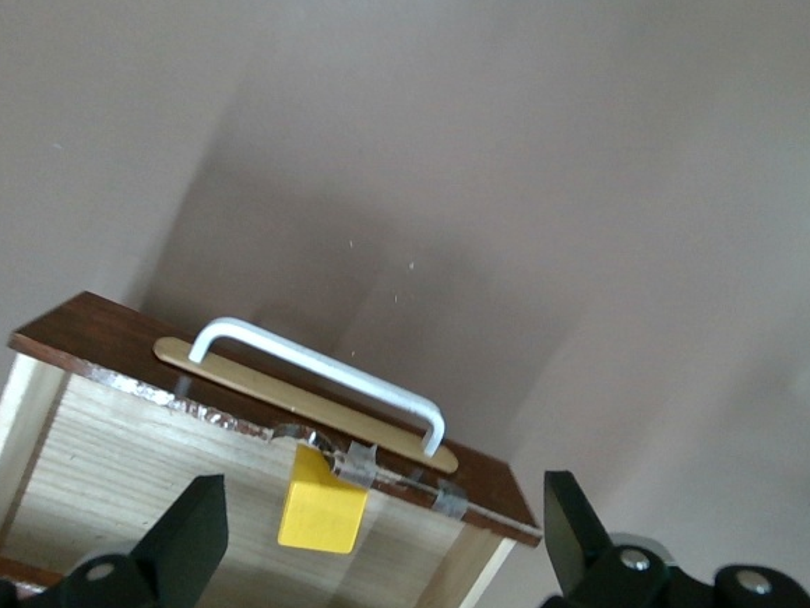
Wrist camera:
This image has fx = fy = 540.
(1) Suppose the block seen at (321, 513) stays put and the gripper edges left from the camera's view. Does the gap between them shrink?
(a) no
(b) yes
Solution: (b)
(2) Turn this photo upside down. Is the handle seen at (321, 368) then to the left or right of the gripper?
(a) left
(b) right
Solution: (b)
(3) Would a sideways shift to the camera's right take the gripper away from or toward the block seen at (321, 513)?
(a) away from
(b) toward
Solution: (a)
